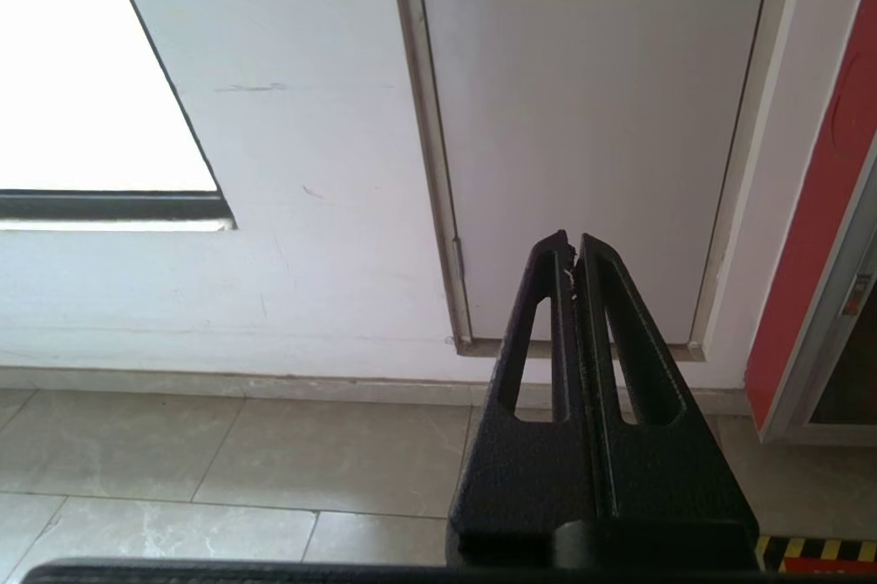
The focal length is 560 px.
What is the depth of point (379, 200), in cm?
106.6
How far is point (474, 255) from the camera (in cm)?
117.3
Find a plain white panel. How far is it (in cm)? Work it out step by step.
Pixel: (591, 132)
Opposite edges: (445, 150), (730, 150)
Size in pixels = 730 - 445 = 285 px
Actual size ~ 50.5 cm
Distance = focal length * actual size / size in pixels = 560 * 50.5 / 285 = 99.2 cm
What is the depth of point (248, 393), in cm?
145.2
